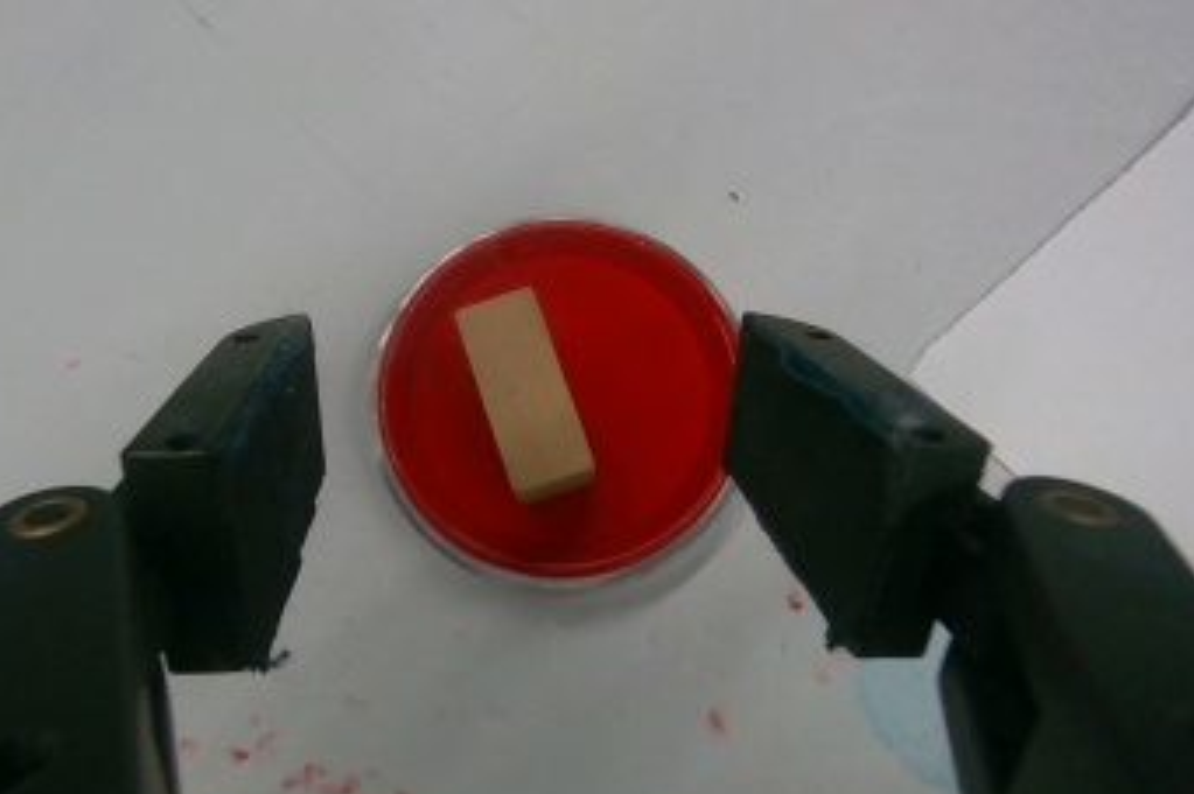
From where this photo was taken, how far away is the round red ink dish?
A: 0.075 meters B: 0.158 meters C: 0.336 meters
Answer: B: 0.158 meters
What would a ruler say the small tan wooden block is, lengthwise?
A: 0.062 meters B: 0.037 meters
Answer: B: 0.037 meters
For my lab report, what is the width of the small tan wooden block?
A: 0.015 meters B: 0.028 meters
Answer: A: 0.015 meters
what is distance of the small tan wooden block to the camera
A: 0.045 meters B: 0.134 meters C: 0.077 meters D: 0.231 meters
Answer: B: 0.134 meters
